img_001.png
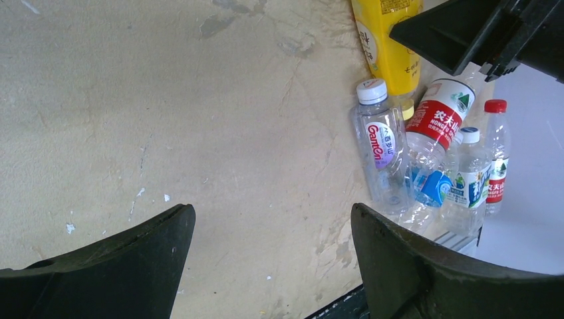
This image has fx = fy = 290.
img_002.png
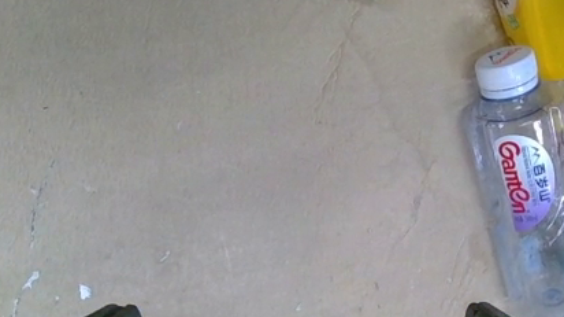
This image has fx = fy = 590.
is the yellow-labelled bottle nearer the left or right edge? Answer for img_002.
right
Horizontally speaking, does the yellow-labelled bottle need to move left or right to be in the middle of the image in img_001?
left
